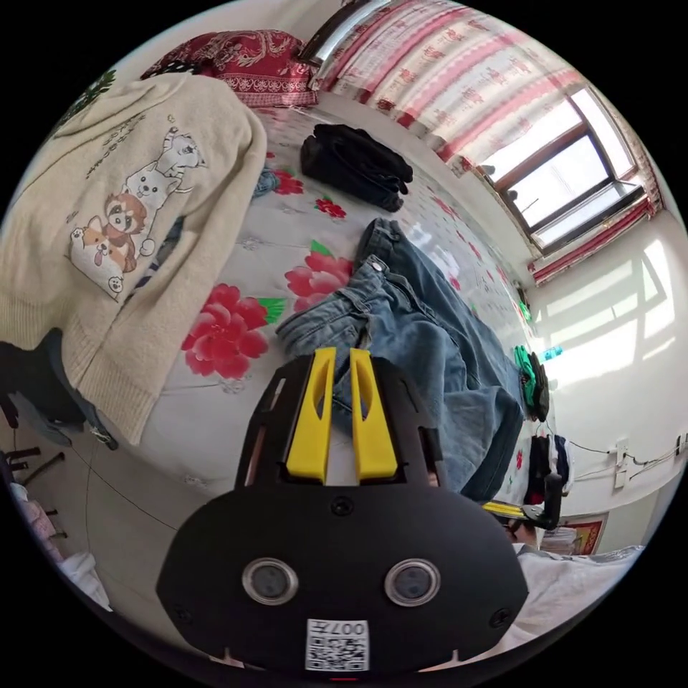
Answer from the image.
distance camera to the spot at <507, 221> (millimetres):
1175
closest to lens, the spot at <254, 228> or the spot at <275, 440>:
spot at <275, 440>
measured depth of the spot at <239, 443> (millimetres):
191
